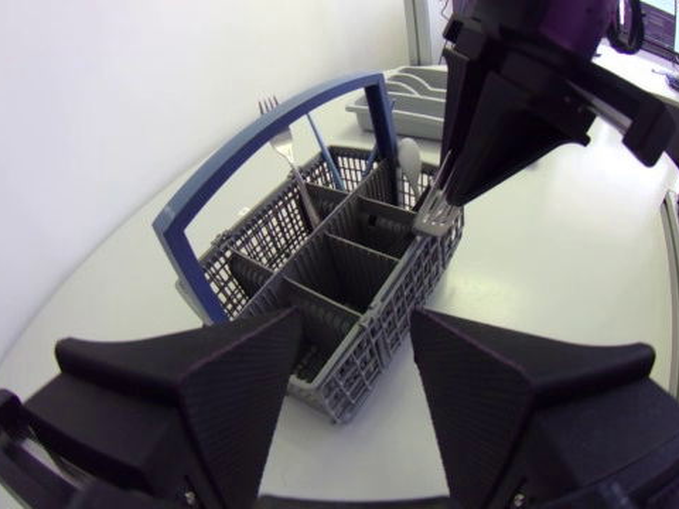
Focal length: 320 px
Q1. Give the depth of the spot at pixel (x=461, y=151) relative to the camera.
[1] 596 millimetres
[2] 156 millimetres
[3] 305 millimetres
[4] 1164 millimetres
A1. 2

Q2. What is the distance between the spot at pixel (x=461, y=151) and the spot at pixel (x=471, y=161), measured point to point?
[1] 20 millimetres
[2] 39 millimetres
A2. 1

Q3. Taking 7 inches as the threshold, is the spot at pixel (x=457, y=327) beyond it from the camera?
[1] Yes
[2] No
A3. 2

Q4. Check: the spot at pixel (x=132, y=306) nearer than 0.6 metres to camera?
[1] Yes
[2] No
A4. 1

